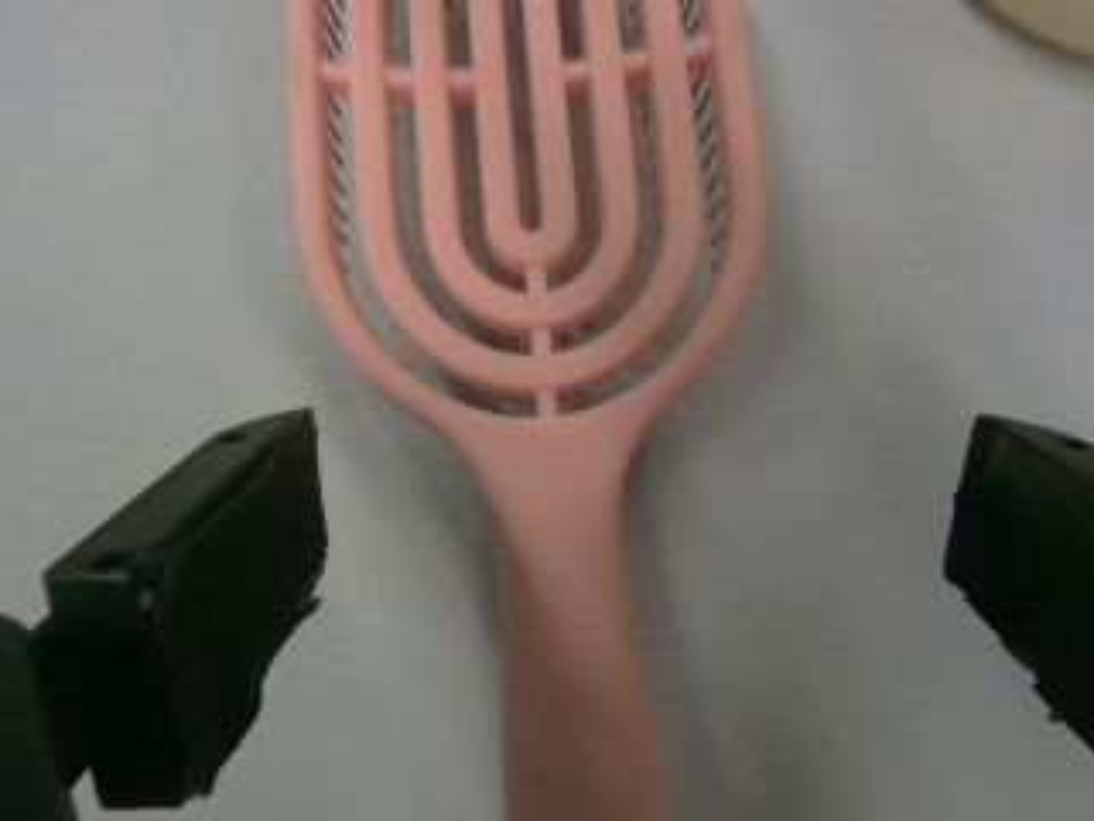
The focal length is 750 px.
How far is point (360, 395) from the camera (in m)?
0.14
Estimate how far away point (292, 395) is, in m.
0.14
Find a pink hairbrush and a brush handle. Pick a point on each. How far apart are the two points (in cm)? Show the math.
Pink hairbrush: at (528, 145), depth ≈ 12.0 cm
Brush handle: at (582, 754), depth ≈ 11.3 cm
Gap in the image plane ≈ 9.6 cm
Depth gap = 12.0 - 11.3 = 0.7 cm
Distance = √(gap in the image plane² + depth gap²) = √(9.6² + 0.7²) = 9.6 cm
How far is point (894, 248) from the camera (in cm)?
15.0
